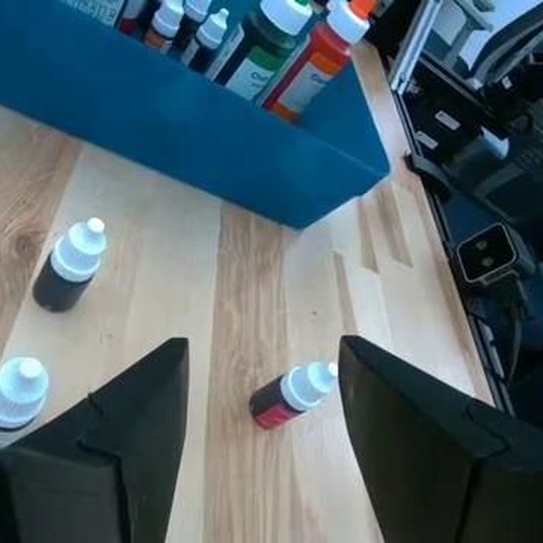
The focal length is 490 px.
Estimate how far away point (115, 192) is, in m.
0.262
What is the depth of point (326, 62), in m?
0.341
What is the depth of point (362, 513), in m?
0.235
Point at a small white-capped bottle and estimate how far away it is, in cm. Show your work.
Pixel: (74, 261)
Endpoints: (52, 253), (93, 275)
Size in the image = sqrt((93 - 52)^2 + (275 - 253)^2) = 47 px
Real size: about 1.7 cm
Depth = focal length * real size / size in the image = 490 * 1.7 / 47 = 17.7 cm
